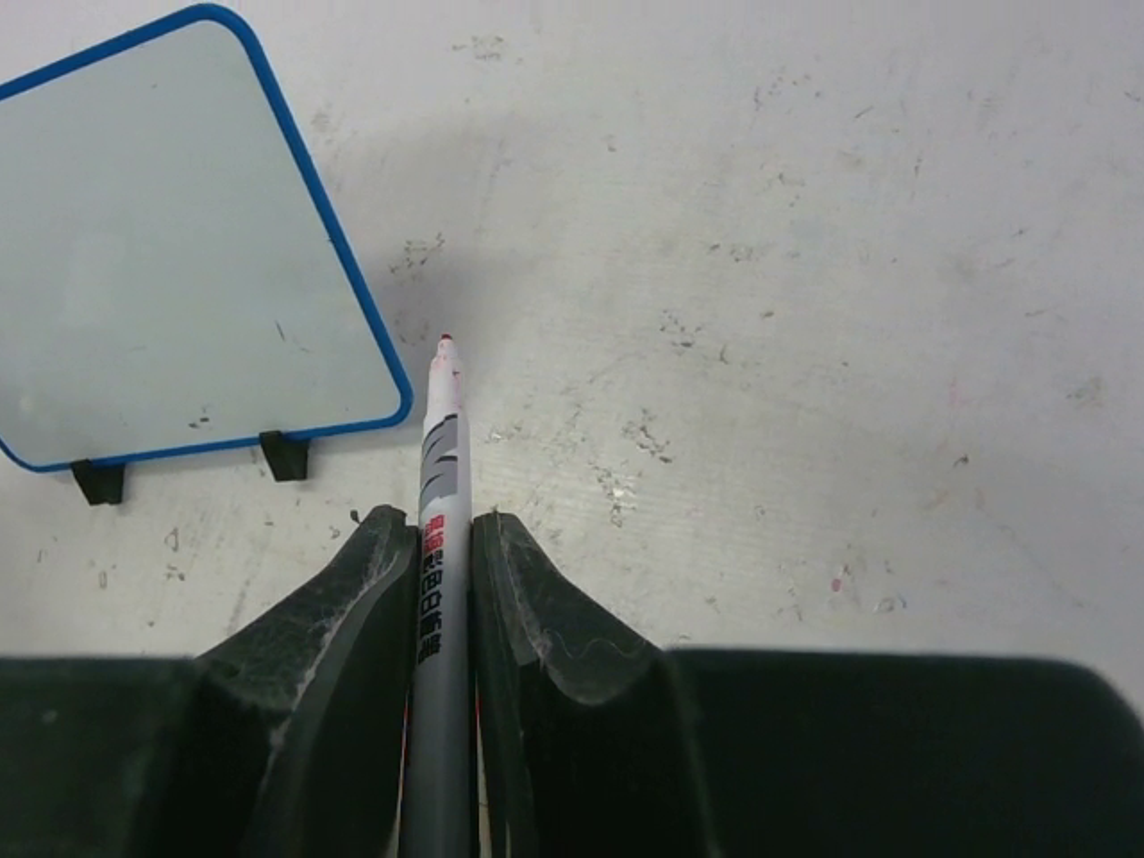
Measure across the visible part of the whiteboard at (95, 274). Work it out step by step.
Actual span ~ 21.2 cm
Endpoints: (15, 81), (170, 454)
Apparent span = sqrt((170 - 15)**2 + (454 - 81)**2) = 404 px
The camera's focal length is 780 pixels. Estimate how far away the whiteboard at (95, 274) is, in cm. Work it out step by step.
Distance from the camera = focal length * actual span / apparent span = 780 * 21.2 / 404 = 40.9 cm
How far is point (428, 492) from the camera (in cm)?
15.0
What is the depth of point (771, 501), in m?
0.36
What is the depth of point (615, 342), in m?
0.40
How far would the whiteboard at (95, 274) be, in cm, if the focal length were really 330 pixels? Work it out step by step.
Distance from the camera = focal length * actual span / apparent span = 330 * 21.2 / 404 = 17.3 cm
